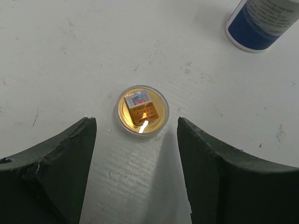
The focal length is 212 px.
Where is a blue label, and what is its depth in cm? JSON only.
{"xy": [267, 9], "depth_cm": 17.4}
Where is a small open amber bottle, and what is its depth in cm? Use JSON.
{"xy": [143, 110], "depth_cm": 15.4}
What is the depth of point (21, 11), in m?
0.193
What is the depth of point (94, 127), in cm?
14.8
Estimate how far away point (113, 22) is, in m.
0.203
